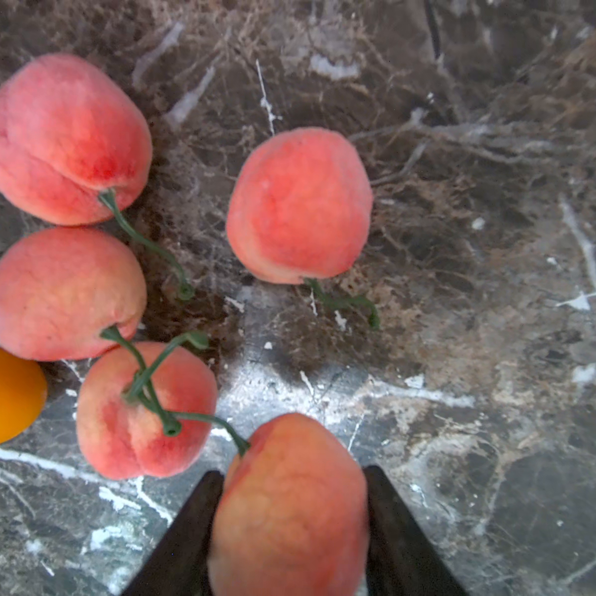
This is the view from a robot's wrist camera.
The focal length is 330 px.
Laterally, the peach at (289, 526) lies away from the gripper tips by 1 mm left.
